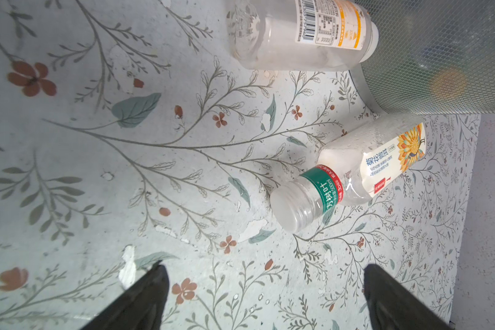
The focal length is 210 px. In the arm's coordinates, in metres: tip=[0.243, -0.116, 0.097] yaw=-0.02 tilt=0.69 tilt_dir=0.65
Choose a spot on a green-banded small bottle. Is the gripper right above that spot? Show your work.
Green-banded small bottle: pixel (307, 199)
Spot straight below the gripper: (204, 217)
Gap right in the image ≈ 0.073 m
Gap up in the image ≈ 0.013 m
Image right, in the arm's axes = (cos(yaw), sin(yaw)) = (cos(-0.02), sin(-0.02)) = (1.000, -0.020)
Image up, in the arm's axes = (-sin(yaw), cos(yaw)) = (0.020, 1.000)
Move = gap right × image right + gap up × image up = 0.073 × (1.000, -0.020) + 0.013 × (0.020, 1.000) = (0.073, 0.012) m
Goal = tip + move = (0.243, -0.116) + (0.073, 0.012) = (0.316, -0.104) m
Length of the move = √(0.073² + 0.012²) = 0.074 m
Lined up (within 0.02 m)? 0.074 ≥ 0.02, so no
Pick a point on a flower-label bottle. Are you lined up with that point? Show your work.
Flower-label bottle: pixel (371, 163)
Spot straight below the gripper: (204, 217)
Gap right in the image ≈ 0.142 m
Gap up in the image ≈ 0.039 m
Image right, in the arm's axes = (cos(yaw), sin(yaw)) = (cos(-0.02), sin(-0.02)) = (1.000, -0.020)
Image up, in the arm's axes = (-sin(yaw), cos(yaw)) = (0.020, 1.000)
Move = gap right × image right + gap up × image up = 0.142 × (1.000, -0.020) + 0.039 × (0.020, 1.000) = (0.143, 0.036) m
Goal = tip + move = (0.243, -0.116) + (0.143, 0.036) = (0.386, -0.080) m
Length of the move = √(0.143² + 0.036²) = 0.147 m
Lined up (within 0.02 m)? 0.147 ≥ 0.02, so no
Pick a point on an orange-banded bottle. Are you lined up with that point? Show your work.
Orange-banded bottle: pixel (298, 28)
Spot straight below the gripper: (204, 217)
Gap right in the image ≈ 0.051 m
Gap up in the image ≈ 0.132 m
Image right, in the arm's axes = (cos(yaw), sin(yaw)) = (cos(-0.02), sin(-0.02)) = (1.000, -0.020)
Image up, in the arm's axes = (-sin(yaw), cos(yaw)) = (0.020, 1.000)
Move = gap right × image right + gap up × image up = 0.051 × (1.000, -0.020) + 0.132 × (0.020, 1.000) = (0.054, 0.131) m
Goal = tip + move = (0.243, -0.116) + (0.054, 0.131) = (0.297, 0.015) m
Length of the move = √(0.054² + 0.131²) = 0.142 m
Lined up (within 0.02 m)? 0.142 ≥ 0.02, so no
